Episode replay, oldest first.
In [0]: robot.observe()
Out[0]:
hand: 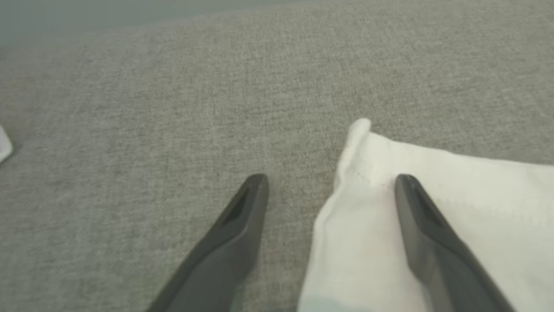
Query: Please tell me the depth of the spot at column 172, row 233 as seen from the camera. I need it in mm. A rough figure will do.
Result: The spot at column 172, row 233 is at a depth of 120 mm.
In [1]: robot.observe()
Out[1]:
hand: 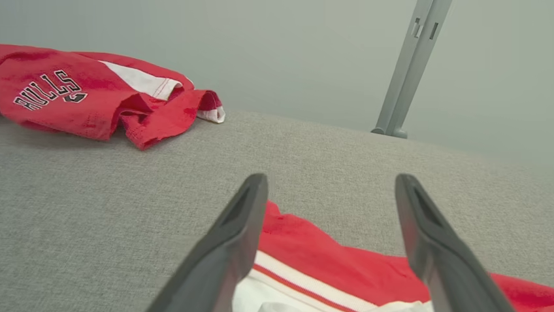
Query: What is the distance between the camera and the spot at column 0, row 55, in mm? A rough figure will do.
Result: From where the picture was taken, the spot at column 0, row 55 is about 323 mm away.
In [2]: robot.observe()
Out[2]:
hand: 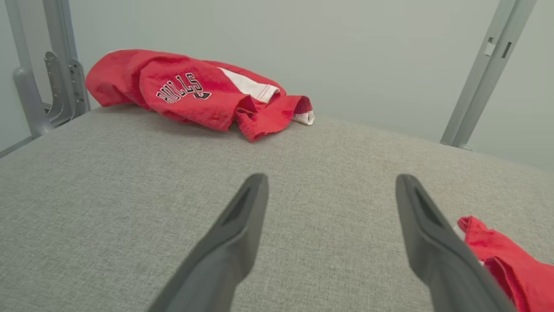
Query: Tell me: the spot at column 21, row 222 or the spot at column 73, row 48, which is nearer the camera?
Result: Out of the spot at column 21, row 222 and the spot at column 73, row 48, closest to the camera is the spot at column 21, row 222.
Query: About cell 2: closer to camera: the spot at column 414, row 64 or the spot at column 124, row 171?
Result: Of the spot at column 414, row 64 and the spot at column 124, row 171, the lower depth value goes to the spot at column 124, row 171.
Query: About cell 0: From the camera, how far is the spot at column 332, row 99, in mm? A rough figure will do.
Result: The camera is separated from the spot at column 332, row 99 by 145 mm.
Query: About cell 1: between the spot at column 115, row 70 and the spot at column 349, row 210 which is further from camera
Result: Of the spot at column 115, row 70 and the spot at column 349, row 210, the one farther from the camera is the spot at column 115, row 70.
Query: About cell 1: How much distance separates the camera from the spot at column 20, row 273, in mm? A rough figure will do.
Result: The spot at column 20, row 273 is at a depth of 208 mm.
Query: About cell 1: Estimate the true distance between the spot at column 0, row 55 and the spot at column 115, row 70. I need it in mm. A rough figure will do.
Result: Straight-line distance, the spot at column 0, row 55 to the spot at column 115, row 70: 99 mm.
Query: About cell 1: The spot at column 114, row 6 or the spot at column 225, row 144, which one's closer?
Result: In the depth comparison of the spot at column 225, row 144 and the spot at column 114, row 6, the closer one is the spot at column 225, row 144.
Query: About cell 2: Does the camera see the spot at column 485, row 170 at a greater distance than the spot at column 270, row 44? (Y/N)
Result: N
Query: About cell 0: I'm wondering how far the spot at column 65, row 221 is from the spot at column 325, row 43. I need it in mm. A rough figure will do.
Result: A string stretched from the spot at column 325, row 43 to the spot at column 65, row 221 would measure 136 mm.
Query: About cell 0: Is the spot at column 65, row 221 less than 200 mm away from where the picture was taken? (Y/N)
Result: Y
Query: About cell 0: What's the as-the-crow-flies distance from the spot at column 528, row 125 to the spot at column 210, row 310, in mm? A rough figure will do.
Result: The distance separating the spot at column 528, row 125 and the spot at column 210, row 310 is roughly 142 mm.
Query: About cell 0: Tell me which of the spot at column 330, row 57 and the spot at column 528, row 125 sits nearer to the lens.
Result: Out of the spot at column 330, row 57 and the spot at column 528, row 125, closest to the camera is the spot at column 528, row 125.
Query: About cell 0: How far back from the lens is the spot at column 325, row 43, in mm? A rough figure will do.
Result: The spot at column 325, row 43 has a depth from the camera of 163 mm.
